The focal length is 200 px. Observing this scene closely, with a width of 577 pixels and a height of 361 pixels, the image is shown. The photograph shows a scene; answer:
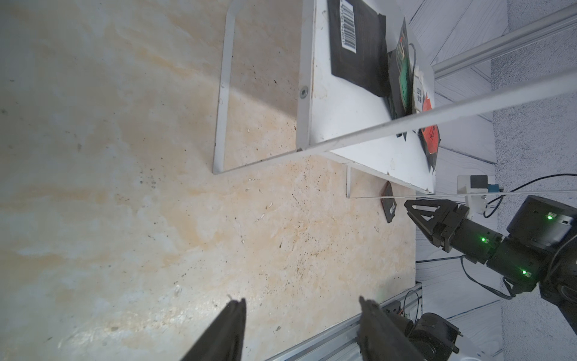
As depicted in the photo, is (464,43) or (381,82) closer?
(381,82)

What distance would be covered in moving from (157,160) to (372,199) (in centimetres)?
45.7

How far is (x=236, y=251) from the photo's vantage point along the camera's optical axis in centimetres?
26.3

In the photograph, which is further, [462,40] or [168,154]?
[462,40]

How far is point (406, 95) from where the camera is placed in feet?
0.696

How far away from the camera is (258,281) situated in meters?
0.285

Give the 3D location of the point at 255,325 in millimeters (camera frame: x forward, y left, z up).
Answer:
(279, 56, -174)

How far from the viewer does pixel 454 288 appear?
0.667 metres

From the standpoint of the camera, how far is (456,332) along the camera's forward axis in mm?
405

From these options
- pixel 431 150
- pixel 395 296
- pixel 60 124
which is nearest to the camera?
pixel 60 124

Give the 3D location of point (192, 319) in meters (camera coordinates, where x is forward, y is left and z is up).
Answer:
(0.226, 0.116, -0.134)

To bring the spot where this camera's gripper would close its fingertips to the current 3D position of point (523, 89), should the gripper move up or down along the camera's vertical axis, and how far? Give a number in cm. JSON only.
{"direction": "up", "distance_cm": 8.1}

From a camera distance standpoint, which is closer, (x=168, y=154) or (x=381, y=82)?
(x=381, y=82)

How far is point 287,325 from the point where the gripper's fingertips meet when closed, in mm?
265

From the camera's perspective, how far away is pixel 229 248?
10.12 inches

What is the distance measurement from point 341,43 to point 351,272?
40.4cm

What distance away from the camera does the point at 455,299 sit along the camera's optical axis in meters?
0.662

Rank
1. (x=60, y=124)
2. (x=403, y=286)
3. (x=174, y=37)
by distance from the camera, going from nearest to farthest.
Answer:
(x=60, y=124)
(x=174, y=37)
(x=403, y=286)

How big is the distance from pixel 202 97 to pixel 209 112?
1.7 centimetres

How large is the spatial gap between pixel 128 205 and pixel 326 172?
0.302m

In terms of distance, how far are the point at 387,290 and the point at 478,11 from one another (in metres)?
0.756

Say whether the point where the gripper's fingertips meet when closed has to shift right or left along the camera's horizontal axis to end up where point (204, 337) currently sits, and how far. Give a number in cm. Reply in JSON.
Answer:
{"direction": "left", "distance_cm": 3.0}

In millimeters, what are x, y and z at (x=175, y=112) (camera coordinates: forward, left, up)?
(222, 132, 80)

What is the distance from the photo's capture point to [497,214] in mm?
617

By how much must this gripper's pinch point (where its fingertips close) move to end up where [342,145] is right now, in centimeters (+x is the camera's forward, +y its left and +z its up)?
(2.3, -2.7, 7.6)

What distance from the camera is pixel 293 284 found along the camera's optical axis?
32.7cm

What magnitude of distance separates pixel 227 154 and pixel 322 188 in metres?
0.190
